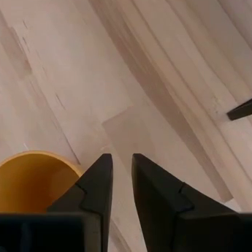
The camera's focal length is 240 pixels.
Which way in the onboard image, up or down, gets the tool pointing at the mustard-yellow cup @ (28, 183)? Down
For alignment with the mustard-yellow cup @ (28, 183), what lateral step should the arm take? Left by 3.3 inches
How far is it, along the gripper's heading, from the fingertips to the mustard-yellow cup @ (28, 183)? 4.1 inches
